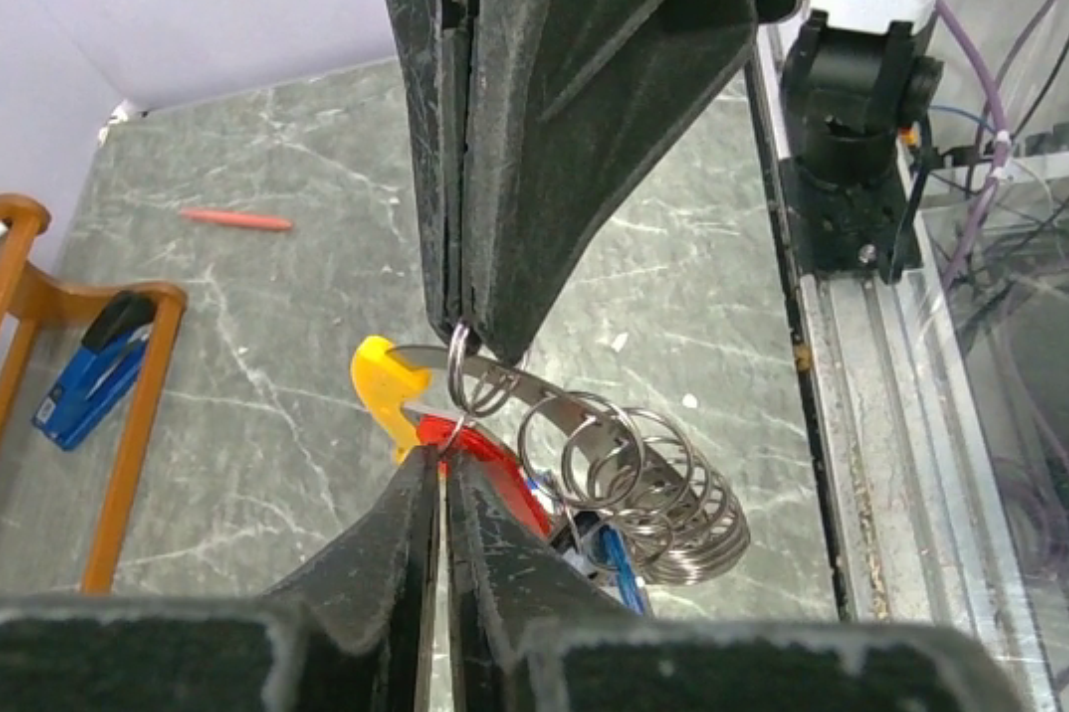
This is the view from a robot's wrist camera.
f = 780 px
What's the overall length of the blue stapler near <104, 366>? (in mm) Just the number. 152
How wide should I open the fingers to get around the blue stapler near <104, 366>? (in mm) Just the number. 52
Depth reading at the blue stapler near <104, 366>? (in mm) Just the number. 692
